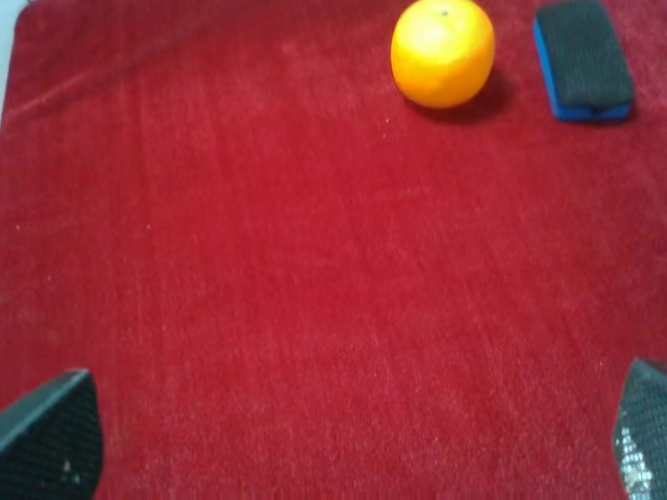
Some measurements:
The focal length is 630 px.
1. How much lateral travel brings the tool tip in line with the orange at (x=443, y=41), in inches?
2.7 inches to the right
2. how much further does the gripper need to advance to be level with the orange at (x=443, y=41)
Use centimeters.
35.3 centimeters
